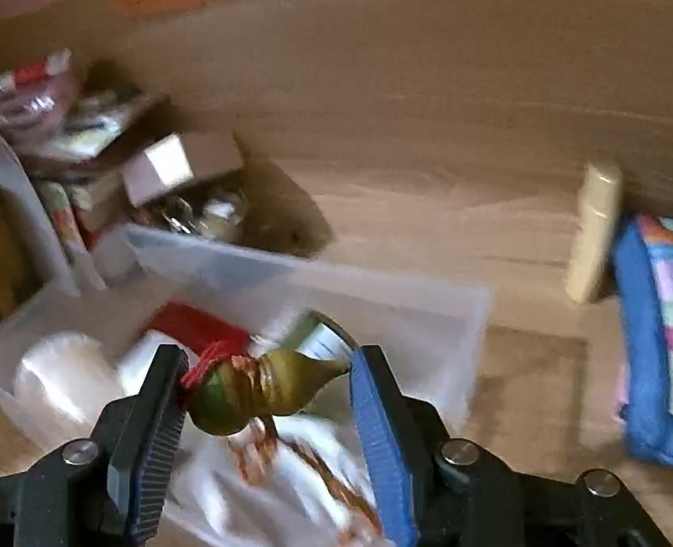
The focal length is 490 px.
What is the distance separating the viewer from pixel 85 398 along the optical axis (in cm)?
22.4

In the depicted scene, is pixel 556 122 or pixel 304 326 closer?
pixel 304 326

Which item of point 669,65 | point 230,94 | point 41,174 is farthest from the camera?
point 230,94

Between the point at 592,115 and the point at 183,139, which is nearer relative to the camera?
the point at 592,115

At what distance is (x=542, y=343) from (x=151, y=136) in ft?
1.164

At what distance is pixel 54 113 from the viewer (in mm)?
326

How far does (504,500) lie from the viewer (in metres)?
0.068

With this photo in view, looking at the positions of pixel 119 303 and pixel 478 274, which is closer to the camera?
pixel 119 303

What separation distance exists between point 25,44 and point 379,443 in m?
0.514

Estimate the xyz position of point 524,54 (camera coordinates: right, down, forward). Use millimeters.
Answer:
(130, -142, 286)

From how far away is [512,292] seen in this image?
35.4 cm

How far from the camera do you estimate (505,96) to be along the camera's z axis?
0.307 m

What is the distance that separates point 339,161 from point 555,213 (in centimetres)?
17.4

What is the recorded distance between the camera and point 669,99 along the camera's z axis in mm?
264

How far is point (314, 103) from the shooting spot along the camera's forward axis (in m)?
0.355

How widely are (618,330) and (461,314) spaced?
0.149 metres

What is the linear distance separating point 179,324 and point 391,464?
0.908 ft

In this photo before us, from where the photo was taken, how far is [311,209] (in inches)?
16.20

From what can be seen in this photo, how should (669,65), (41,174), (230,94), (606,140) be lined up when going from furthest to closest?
1. (230,94)
2. (41,174)
3. (606,140)
4. (669,65)

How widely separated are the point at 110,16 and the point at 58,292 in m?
0.248

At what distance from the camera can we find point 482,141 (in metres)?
0.333

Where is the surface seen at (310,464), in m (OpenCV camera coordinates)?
(-0.009, 0.077, 0.186)

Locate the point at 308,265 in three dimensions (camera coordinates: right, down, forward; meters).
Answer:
(-0.016, -0.005, 0.275)
